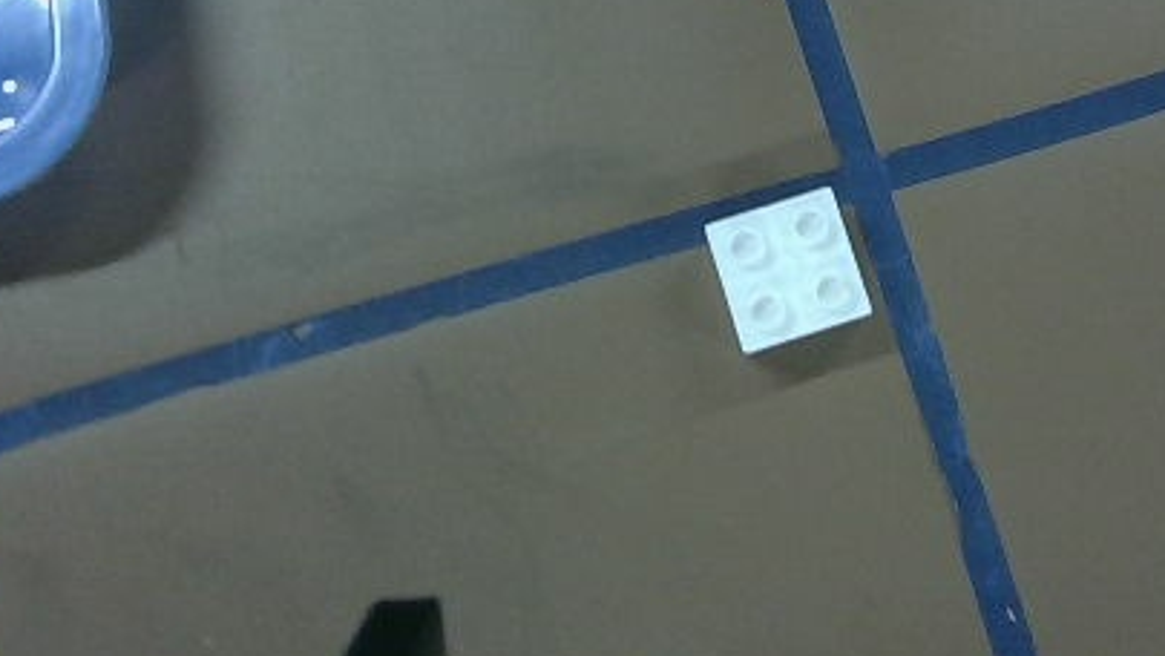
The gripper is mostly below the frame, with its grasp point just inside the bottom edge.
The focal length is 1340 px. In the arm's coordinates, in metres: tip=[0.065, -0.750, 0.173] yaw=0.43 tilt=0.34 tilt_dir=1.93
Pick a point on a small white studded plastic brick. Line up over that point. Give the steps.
Small white studded plastic brick: at (786, 266)
Where the gripper would land: (784, 541)
Gap right in the image ~ 0.001 m
Gap up in the image ~ 0.063 m
Image right, in the arm's axes = (cos(yaw), sin(yaw)) = (cos(0.43), sin(0.43)) = (0.909, 0.417)
Image up, in the arm's axes = (-sin(yaw), cos(yaw)) = (-0.417, 0.909)
Move = gap right * image right + gap up * image up = 0.001 * (0.909, 0.417) + 0.063 * (-0.417, 0.909) = (-0.025, 0.058) m
Target = tip + move = (0.065, -0.750) + (-0.025, 0.058) = (0.040, -0.692) m
Distance to move = sqrt((-0.025)**2 + 0.058**2) = 0.063 m
Lined up already (within 0.02 m)? 0.063 >= 0.02, so no
